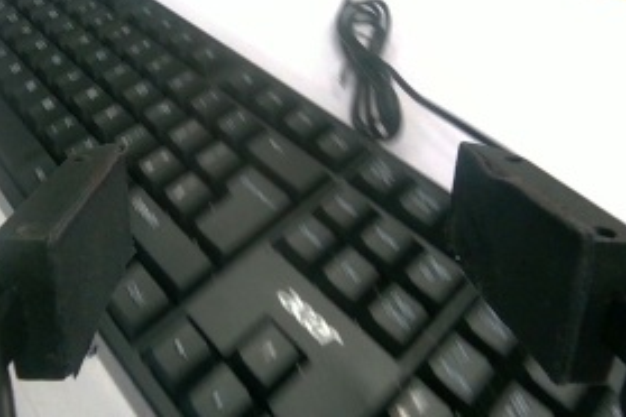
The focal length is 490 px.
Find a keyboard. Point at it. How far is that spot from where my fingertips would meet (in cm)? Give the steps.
Where the fingertips would meet: at (284, 175), depth ≈ 11.2 cm
Keyboard: at (297, 308), depth ≈ 15.9 cm
Ahead = object depth - fingertip depth = 15.9 - 11.2 = 4.7 cm
Right of the fingertips ≈ 0.8 cm
Down from the fingertips ≈ 4.6 cm
Total distance = sqrt(ahead^2 + right^2 + down^2) = sqrt(4.7^2 + 0.8^2 + 4.6^2) = 6.6 cm
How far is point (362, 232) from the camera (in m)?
0.172
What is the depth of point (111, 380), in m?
0.161
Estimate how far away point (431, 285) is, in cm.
15.7
